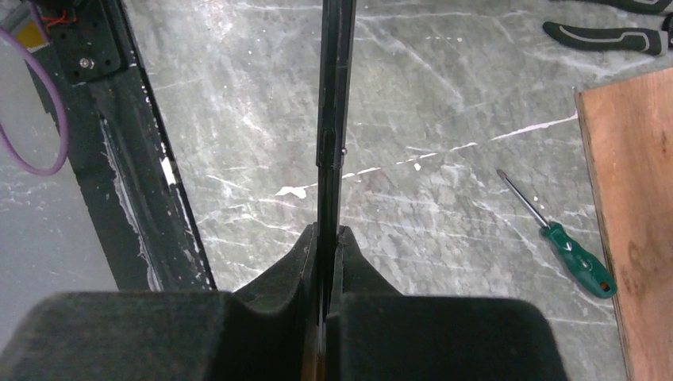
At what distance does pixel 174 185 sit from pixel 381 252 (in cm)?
24.3

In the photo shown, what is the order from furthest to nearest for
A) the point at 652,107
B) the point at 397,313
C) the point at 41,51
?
the point at 41,51 → the point at 652,107 → the point at 397,313

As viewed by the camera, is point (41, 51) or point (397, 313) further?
point (41, 51)

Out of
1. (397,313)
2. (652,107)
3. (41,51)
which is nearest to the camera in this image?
(397,313)

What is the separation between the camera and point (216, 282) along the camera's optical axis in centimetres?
40.0

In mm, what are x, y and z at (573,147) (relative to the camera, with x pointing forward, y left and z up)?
(331, -224, 40)

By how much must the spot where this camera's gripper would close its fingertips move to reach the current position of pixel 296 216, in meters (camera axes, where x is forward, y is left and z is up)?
(0.227, 0.045, -0.011)

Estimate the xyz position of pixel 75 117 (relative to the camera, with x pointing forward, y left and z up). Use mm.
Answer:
(385, 302, 80)

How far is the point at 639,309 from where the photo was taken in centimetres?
33.6

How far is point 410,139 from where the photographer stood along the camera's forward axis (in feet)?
1.15

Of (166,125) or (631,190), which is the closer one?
(631,190)

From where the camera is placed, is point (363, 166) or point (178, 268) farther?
point (178, 268)

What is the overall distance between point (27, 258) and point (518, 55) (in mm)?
607

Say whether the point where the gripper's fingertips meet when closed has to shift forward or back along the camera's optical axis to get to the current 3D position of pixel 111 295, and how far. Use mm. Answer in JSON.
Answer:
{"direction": "back", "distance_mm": 115}

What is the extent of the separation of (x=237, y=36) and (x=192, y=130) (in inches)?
4.40

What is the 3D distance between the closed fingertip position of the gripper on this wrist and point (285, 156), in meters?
0.23

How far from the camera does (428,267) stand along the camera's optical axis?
368mm

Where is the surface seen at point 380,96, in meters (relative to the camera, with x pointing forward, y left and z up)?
(0.346, -0.038, 0.093)

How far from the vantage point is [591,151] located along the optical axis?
1.052 feet

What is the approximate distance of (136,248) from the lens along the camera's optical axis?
0.40 metres

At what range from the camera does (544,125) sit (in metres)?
0.33

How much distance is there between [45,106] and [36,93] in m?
0.02

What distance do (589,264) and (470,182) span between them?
0.13 metres

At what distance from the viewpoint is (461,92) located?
0.34 m

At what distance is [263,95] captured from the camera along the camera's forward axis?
1.183 feet

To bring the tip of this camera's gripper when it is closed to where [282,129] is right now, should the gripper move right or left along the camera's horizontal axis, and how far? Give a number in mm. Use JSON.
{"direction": "left", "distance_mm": 57}

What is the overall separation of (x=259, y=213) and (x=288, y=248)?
0.164 feet
